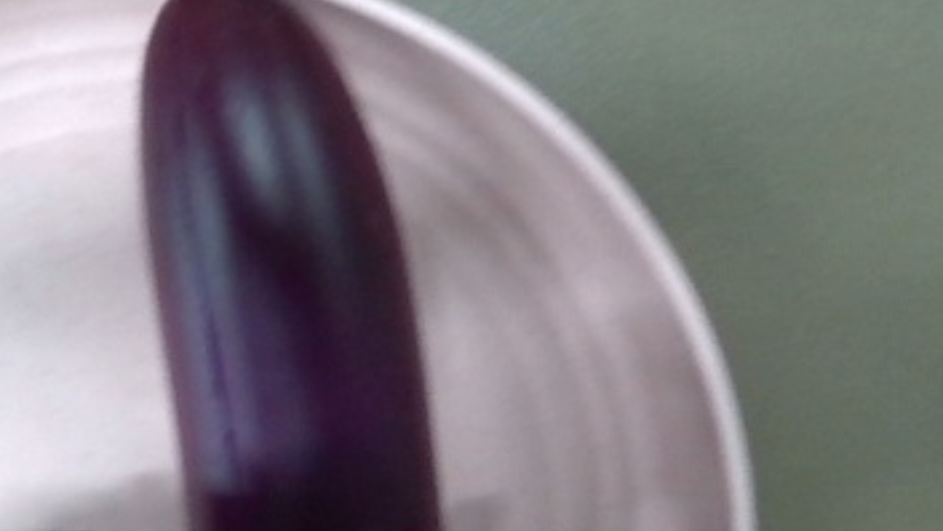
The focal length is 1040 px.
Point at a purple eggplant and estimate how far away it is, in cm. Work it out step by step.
Location: (295, 390)
Opposite edges: (175, 413), (422, 385)
Size in pixels = √((422 − 175)² + (413 − 385)²) = 249 px
Actual size ≈ 3.6 cm
Distance = focal length × actual size ÷ size in pixels = 1040 × 3.6 ÷ 249 = 15.0 cm
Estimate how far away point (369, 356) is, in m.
0.14
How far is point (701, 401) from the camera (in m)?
0.17
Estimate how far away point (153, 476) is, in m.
0.18
